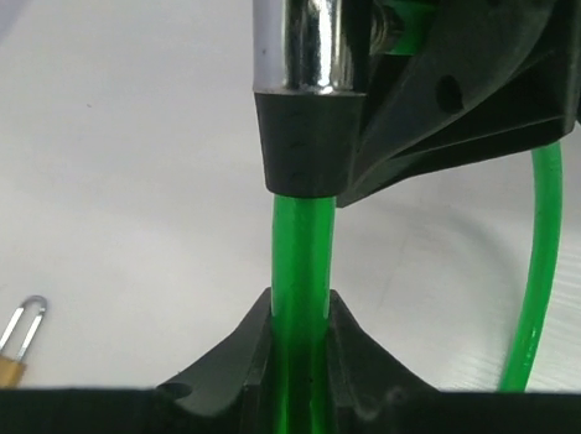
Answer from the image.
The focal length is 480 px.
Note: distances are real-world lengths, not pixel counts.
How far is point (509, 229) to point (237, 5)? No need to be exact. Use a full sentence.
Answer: The segment joining point (509, 229) and point (237, 5) has a length of 299 mm.
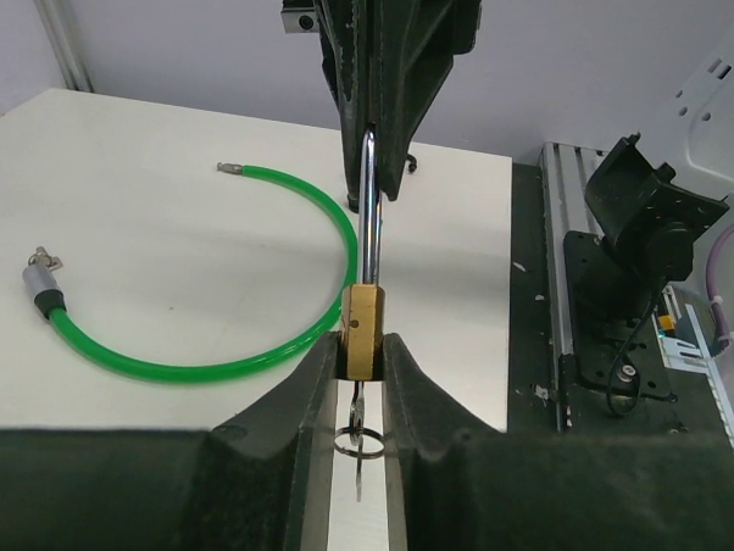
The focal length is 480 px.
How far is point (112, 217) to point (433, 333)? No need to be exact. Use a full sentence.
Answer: The segment joining point (112, 217) and point (433, 333) has a length of 359 mm.
